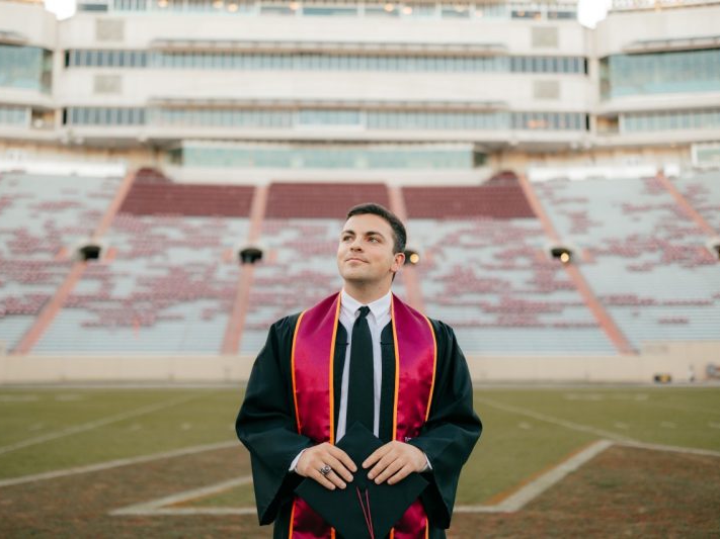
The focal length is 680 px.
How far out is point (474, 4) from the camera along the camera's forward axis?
48.8m

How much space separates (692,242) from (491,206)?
11.7m

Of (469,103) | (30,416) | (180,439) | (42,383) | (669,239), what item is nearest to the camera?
(180,439)

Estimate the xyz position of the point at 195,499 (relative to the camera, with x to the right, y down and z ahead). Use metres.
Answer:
(-1.90, 2.67, 7.85)

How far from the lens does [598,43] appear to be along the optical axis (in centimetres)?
4936

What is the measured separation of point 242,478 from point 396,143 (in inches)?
1589

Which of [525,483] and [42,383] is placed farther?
[42,383]

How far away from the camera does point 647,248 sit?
121ft

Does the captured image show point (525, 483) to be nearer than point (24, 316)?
Yes

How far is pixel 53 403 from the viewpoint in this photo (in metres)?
18.3

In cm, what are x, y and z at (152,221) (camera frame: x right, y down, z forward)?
(-1233, -283, 4017)

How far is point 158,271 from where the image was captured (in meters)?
34.6

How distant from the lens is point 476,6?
48.9 meters

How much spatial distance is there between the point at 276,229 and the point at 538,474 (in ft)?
106

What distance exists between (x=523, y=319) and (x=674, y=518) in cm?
2480

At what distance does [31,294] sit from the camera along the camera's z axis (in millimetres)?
31509

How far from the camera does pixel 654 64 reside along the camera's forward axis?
158ft

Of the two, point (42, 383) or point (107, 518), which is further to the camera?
point (42, 383)

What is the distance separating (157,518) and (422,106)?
4244 cm

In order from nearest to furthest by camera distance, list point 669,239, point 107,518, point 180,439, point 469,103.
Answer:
point 107,518, point 180,439, point 669,239, point 469,103

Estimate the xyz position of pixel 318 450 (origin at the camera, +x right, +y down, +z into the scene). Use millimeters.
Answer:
(-190, 826, 3096)

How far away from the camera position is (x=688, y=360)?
28168 mm

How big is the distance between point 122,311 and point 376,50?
2600 centimetres
